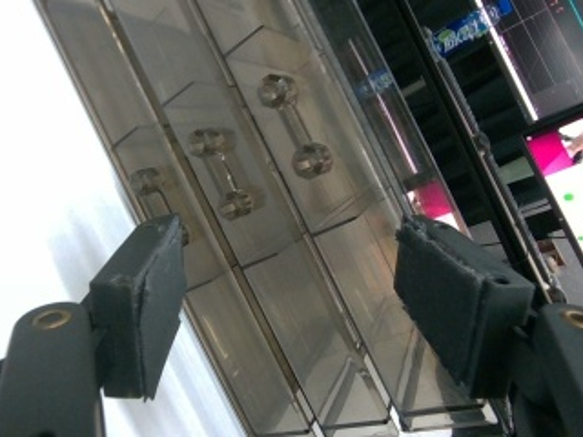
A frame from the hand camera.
Prompt: For this image, determine the depth of the handle seen at 292,124. (Unit: centimeters) Number only.
Response: 12.8

Prompt: Assess if the point at 388,203 is at a larger distance from the camera than the point at 299,376. (yes/no)
Response: no

Prompt: What distance is the point at 157,181 from the camera at in centimeters? Number only.
Response: 15.8

Prompt: Report the depth value at the point at 62,323. (Unit: centimeters) Number only.
Response: 6.1

Prompt: What's the distance from my viewpoint to the point at 223,90 in centimeters? Number only.
Response: 14.0

Prompt: Distance of the point at 230,91 from the lens in centimeters? Number only.
Response: 14.0

Prompt: Can you tell how far the point at 35,259 is from the camera in centimeters? Number only.
Response: 12.6

